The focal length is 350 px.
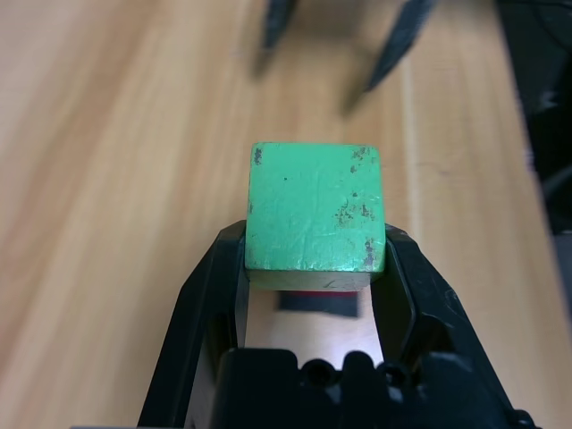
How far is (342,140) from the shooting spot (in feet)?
0.836

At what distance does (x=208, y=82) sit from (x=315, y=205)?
214 millimetres

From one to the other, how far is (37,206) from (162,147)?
0.087 metres

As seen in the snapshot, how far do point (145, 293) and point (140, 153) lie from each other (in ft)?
0.329

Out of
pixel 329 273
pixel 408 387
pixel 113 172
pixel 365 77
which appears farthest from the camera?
pixel 365 77

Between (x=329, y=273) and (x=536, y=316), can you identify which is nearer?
(x=329, y=273)

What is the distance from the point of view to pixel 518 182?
9.56 inches

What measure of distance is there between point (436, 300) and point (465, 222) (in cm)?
16.8

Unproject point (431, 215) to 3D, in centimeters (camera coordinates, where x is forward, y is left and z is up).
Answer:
(23.0, -9.4, 0.1)

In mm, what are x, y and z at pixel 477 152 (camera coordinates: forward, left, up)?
(253, -138, 46)

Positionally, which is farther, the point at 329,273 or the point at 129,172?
the point at 129,172

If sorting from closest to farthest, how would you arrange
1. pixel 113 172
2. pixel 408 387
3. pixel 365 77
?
1. pixel 408 387
2. pixel 113 172
3. pixel 365 77

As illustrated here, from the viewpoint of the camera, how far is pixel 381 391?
0.190 ft

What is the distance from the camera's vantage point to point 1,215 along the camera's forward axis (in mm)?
220

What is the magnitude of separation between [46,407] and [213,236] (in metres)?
0.120

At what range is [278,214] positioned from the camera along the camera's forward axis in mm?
101

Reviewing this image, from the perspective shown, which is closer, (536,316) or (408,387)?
(408,387)

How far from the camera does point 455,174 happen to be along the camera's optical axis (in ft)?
0.803

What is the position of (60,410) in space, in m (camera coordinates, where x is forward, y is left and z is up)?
(0.174, 0.112, -0.096)

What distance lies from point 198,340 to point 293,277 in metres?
0.040

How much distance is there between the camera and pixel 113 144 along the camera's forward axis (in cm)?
24.8

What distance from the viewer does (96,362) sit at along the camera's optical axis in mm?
185

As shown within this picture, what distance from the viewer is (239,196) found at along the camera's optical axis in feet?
0.763
